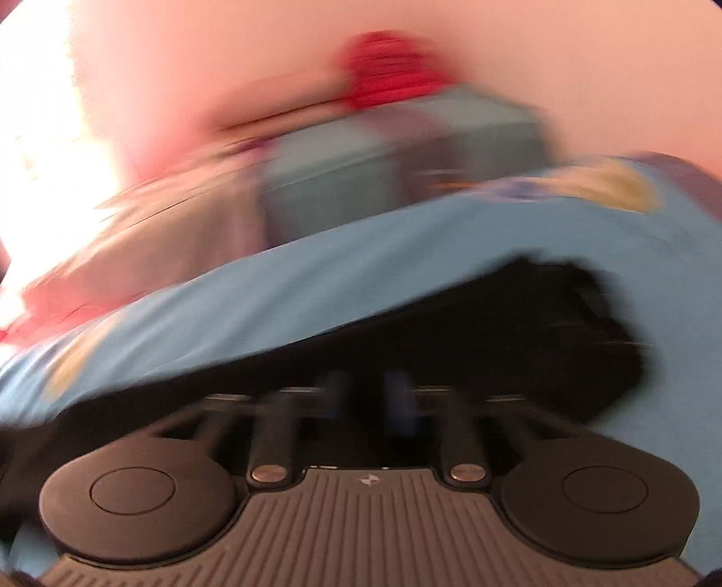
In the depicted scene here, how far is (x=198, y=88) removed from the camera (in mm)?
977

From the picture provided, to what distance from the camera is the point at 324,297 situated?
0.22 meters

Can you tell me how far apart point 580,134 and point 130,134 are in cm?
156.2

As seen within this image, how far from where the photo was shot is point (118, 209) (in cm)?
83.9

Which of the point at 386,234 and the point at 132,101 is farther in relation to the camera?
the point at 132,101

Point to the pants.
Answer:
(519, 325)

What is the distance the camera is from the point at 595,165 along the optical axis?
26.9cm

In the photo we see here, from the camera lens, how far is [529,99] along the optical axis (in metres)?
0.69

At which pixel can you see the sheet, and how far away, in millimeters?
[317, 280], 235 millimeters

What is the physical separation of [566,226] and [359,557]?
24.2 cm

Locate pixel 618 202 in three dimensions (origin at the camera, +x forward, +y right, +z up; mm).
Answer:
(215, 206, 76)

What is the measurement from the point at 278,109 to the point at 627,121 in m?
0.93

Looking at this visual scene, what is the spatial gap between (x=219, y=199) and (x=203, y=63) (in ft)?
2.52

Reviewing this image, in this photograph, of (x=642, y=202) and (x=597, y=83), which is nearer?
(x=642, y=202)

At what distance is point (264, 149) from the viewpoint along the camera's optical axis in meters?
0.82

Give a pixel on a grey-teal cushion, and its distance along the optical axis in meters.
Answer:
(407, 153), 0.661 meters

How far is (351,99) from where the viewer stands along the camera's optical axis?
0.96m

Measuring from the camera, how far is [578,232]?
0.20 metres

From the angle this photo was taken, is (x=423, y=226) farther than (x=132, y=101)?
No

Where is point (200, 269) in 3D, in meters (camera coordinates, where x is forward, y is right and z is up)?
(0.714, -0.389, 0.058)
